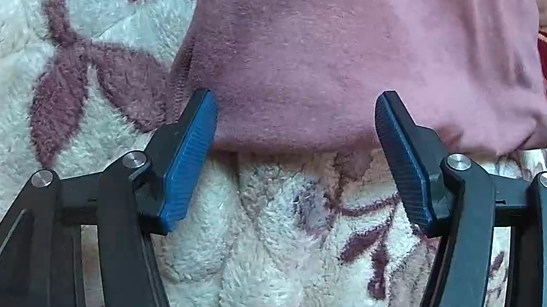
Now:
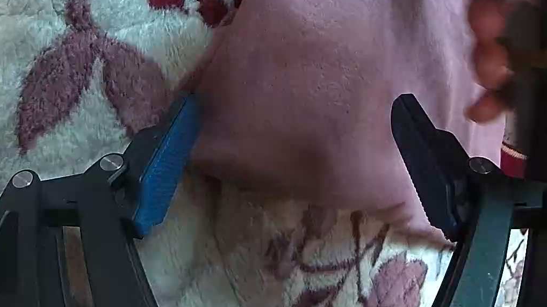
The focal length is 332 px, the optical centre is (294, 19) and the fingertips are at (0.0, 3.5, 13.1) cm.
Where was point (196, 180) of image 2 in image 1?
[214, 157]
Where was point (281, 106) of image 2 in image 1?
[276, 64]
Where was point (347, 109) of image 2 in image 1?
[346, 49]
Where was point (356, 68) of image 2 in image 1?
[346, 4]
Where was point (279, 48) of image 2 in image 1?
[260, 5]
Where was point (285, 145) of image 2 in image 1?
[290, 103]
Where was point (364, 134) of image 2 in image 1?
[374, 68]
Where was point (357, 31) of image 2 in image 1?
out of view
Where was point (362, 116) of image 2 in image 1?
[366, 50]
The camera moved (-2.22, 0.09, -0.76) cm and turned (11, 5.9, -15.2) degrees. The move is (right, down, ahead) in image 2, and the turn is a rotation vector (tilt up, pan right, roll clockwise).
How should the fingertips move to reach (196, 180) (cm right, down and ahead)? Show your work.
In image 1: (214, 157)
Lens distortion: large, but it mostly cancels out here
Without the rotation = (214, 157) rotated by (-11, -5.9, 15.2) degrees = (119, 210)
Disparity in x = 119 − 196 = -77 px
Pixels from centre = 119 − 294 = -175 px
Depth = (focal length × move right − pixels from centre × move ahead) / disparity = (332 × (-2.22) − (-175) × (-0.76)) / (-77) = (-737.04 − 133) / (-77) = -870.04 / (-77) = 11.3 cm
Right of the camera ≈ -3.8 cm
Down from the camera ≈ 6.2 cm
Offset = (right, down, depth) − fingertips = (-3.8, 6.2, 11.3) − (0.0, 3.5, 13.1) = (-3.8, 2.7, -1.8) cm
If I closed now, would that point be between the fingertips? no
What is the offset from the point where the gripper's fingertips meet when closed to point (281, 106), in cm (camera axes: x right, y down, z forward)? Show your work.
In image 1: (276, 64)
Lens distortion: small
Without the rotation = (276, 64) rotated by (-11, -5.9, 15.2) degrees = (219, 120)
Disparity in x = 219 − 281 = -62 px
Pixels from centre = 219 − 294 = -75 px
Depth = (focal length × move right − pixels from centre × move ahead) / disparity = (332 × (-2.22) − (-75) × (-0.76)) / (-62) = (-737.04 − 57) / (-62) = -794.04 / (-62) = 12.8 cm
Right of the camera = (x − centre x) × depth / focal length = (281 − 294) × 12.8 / 332 = -0.5 cm
Down from the camera = (y − centre y) × depth / focal length = (106 − 19) × 12.8 / 332 = 3.4 cm
Offset = (right, down, depth) − fingertips = (-0.5, 3.4, 12.8) − (0.0, 3.5, 13.1) = (-0.5, -0.1, -0.3) cm
If I closed now, would that point be between the fingertips? yes
